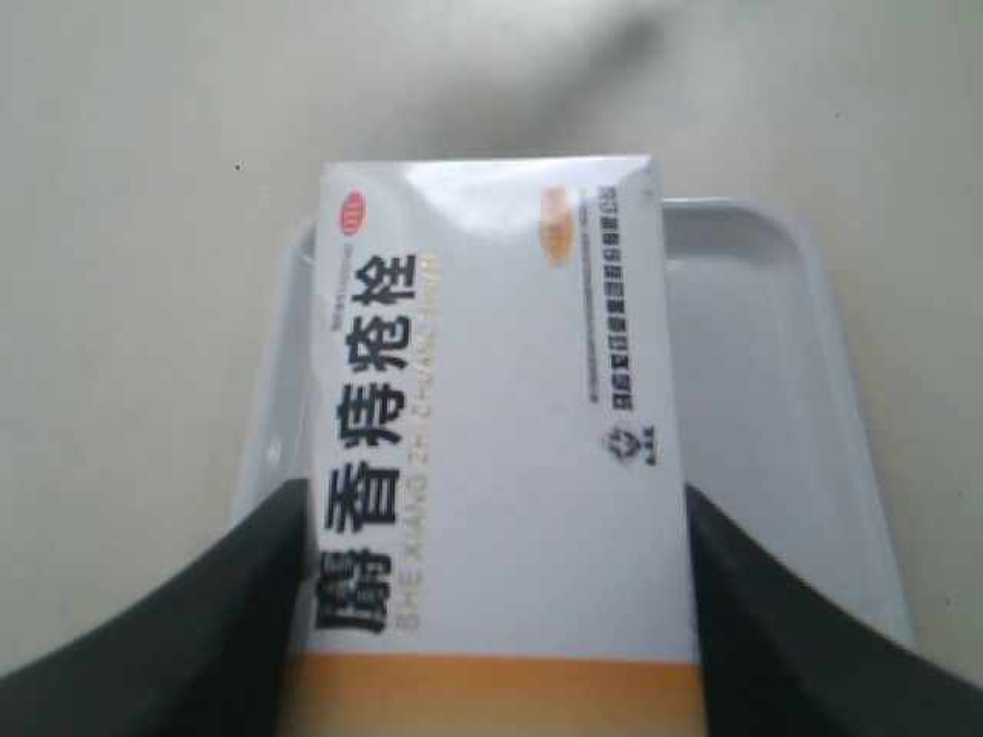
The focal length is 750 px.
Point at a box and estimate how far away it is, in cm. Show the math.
Location: (492, 432)
Opposite edges: (311, 446), (678, 446)
Size in the image = 678 - 311 = 367 px
True size: about 4.8 cm
Depth = focal length * true size / size in the image = 750 * 4.8 / 367 = 9.8 cm
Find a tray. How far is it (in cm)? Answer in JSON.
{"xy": [784, 399], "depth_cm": 24.9}
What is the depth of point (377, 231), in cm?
11.1
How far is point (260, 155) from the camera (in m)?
0.308
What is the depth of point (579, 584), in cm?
9.3
